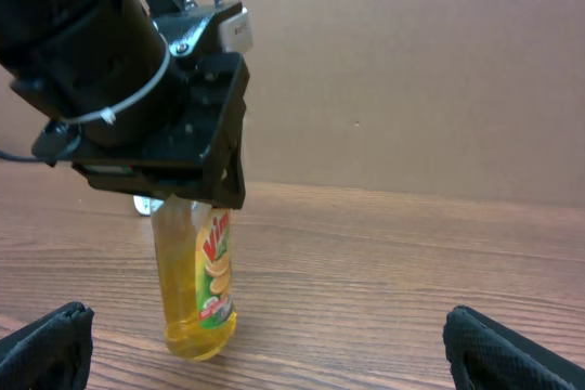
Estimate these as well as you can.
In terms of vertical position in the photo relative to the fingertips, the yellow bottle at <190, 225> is further up.
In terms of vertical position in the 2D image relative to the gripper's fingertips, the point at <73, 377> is further down.
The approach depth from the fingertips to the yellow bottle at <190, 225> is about 5 in.
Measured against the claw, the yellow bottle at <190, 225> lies left.
